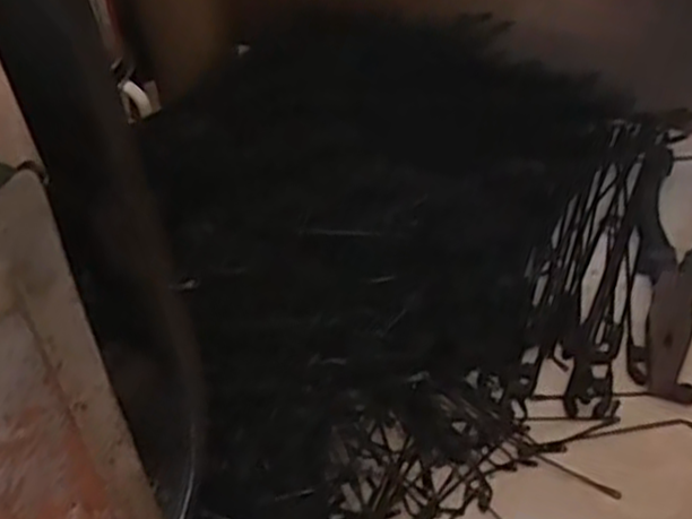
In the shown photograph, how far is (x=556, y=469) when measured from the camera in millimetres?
403

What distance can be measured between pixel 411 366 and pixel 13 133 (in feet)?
0.842

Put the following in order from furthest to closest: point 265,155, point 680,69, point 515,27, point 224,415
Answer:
point 680,69
point 515,27
point 265,155
point 224,415

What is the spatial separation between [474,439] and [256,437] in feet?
0.338

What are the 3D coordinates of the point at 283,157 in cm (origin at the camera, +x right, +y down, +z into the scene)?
(-3.5, -5.7, 49.6)

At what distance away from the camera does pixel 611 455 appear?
40.7 cm

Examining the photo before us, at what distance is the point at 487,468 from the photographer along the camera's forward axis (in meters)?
0.405

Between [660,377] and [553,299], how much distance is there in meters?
0.067

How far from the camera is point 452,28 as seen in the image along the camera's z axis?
0.604m

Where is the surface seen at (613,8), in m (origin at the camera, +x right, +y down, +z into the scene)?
(0.183, -0.172, 0.613)

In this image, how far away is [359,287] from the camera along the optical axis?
0.440 meters

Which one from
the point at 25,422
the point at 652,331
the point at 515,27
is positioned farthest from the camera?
the point at 515,27

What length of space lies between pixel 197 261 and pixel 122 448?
24.9 cm

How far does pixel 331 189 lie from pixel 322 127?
0.069m

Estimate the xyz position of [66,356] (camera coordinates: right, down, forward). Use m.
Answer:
(-0.054, 0.019, 0.172)

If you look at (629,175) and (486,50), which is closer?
(629,175)

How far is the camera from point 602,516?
0.387 meters

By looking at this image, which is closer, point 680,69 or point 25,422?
point 25,422

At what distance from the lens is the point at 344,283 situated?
1.444ft

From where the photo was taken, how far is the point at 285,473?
0.383 m

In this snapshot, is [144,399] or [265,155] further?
[265,155]

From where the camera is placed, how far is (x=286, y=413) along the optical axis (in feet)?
1.279

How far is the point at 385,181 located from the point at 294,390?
0.422ft
